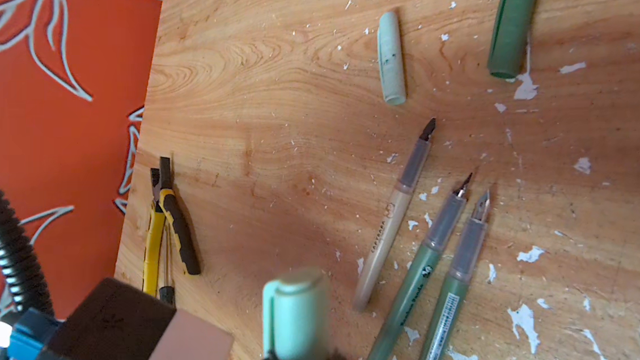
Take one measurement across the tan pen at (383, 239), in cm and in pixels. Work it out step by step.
Actual span ≈ 12.1 cm
Edge pixels: (355, 310), (432, 118)
Span in the image = sqrt((432 - 355)^2 + (310 - 118)^2) = 207 px
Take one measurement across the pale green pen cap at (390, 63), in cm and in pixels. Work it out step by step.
Actual span ≈ 6.0 cm
Edge pixels: (385, 13), (395, 105)
Span in the image = sqrt((395 - 385)^2 + (105 - 13)^2) = 93 px
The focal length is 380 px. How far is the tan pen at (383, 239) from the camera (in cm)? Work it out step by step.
Depth = focal length * actual span / span in the image = 380 * 12.1 / 207 = 22.2 cm
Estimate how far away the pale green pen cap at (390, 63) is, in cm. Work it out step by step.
Depth = focal length * actual span / span in the image = 380 * 6.0 / 93 = 24.5 cm
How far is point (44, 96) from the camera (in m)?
0.568
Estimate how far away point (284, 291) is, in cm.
8.5
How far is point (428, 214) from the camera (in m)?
0.223
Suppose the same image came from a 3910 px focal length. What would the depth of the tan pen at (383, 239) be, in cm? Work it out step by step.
Depth = focal length * actual span / span in the image = 3910 * 12.1 / 207 = 228.6 cm
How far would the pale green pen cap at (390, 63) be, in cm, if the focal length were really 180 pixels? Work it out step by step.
Depth = focal length * actual span / span in the image = 180 * 6.0 / 93 = 11.6 cm
